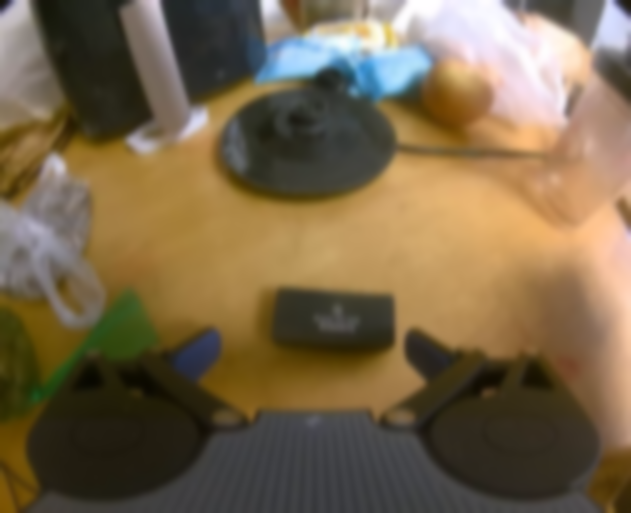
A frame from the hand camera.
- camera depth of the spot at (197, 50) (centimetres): 18
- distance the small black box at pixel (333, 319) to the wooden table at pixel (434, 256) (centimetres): 8
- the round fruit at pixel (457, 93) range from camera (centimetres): 20
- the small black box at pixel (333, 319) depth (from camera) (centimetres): 14
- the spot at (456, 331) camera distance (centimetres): 15
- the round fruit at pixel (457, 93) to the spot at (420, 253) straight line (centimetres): 15
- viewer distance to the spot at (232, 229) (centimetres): 18
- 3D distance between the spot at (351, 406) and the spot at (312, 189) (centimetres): 13
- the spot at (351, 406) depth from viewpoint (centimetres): 13
